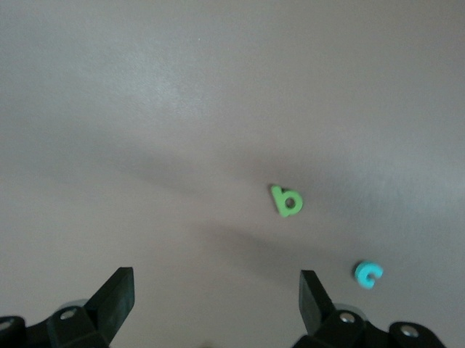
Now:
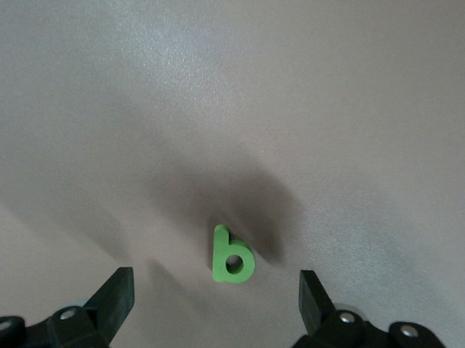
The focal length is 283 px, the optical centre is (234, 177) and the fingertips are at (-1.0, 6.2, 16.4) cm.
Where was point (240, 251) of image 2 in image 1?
[292, 195]
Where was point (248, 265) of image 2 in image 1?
[299, 202]
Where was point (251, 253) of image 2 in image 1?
[298, 195]
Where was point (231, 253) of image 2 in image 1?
[286, 197]
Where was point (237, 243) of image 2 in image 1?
[289, 192]
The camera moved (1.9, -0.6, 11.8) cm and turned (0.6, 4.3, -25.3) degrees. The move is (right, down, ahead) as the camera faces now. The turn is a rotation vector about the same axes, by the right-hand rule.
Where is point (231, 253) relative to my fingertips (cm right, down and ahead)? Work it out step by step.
In image 1: (286, 197)
Lens distortion: small
Corrected for the turn = (286, 197) rotated by (-0.6, -4.3, 25.3) degrees = (251, 215)
Disparity in y = 215 − 253 = -38 px
Pixels from centre = 215 − 177 = 38 px
Depth = (focal length × move down − pixels from centre × move ahead) ÷ disparity = (283 × (-0.6) − 38 × 11.8) ÷ (-38) = (-169.8 − 448.4) ÷ (-38) = -618.2 ÷ (-38) = 16.3 cm
Right of the camera = (x − centre x) × depth ÷ focal length = (231 − 234) × 16.3 ÷ 283 = -0.2 cm
Down from the camera = (y − centre y) × depth ÷ focal length = (253 − 177) × 16.3 ÷ 283 = 4.4 cm
From the fingertips = (right, down, depth) − fingertips = (-0.2, 4.4, 16.3) − (-1.0, 6.2, 16.4) = (0.8, -1.8, -0.1) cm
Between the fingers? no
